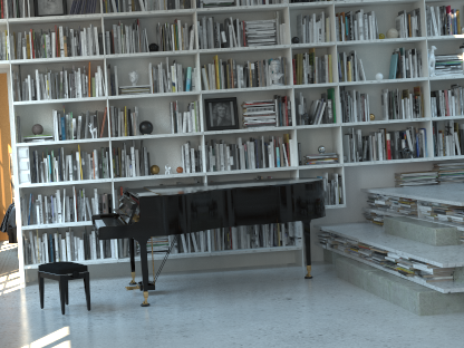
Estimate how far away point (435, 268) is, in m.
6.598
